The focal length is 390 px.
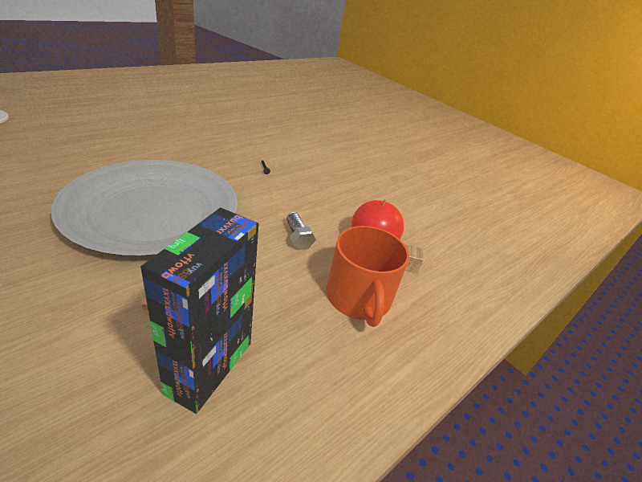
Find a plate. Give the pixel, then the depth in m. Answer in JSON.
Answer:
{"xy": [139, 205], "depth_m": 0.577}

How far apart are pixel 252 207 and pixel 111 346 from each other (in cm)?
29.6

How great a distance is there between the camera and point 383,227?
1.756 ft

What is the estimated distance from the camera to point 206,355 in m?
0.33

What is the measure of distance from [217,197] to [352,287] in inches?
11.06

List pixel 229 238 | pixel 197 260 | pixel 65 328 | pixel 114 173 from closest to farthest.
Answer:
1. pixel 197 260
2. pixel 229 238
3. pixel 65 328
4. pixel 114 173

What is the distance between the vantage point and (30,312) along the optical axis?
1.352 feet

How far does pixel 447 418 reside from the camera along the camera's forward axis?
1.14 metres

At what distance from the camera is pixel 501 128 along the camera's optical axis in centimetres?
111.3

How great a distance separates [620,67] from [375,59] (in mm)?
731

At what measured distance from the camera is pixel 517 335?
492 millimetres

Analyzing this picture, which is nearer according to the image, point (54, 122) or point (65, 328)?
point (65, 328)

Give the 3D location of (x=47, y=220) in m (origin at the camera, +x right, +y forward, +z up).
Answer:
(-0.366, 0.527, 0.027)

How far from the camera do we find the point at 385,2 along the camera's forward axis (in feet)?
4.17

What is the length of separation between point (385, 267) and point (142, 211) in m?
0.35

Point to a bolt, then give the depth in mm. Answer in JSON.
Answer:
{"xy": [300, 232], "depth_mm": 539}

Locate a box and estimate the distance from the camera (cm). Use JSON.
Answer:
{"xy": [202, 304], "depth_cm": 28.6}

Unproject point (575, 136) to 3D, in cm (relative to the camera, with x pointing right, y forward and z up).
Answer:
(63.7, 98.2, 26.2)

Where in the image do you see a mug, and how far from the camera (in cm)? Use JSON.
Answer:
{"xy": [362, 283], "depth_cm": 43.8}

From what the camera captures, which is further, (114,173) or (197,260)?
(114,173)

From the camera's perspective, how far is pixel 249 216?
603 mm
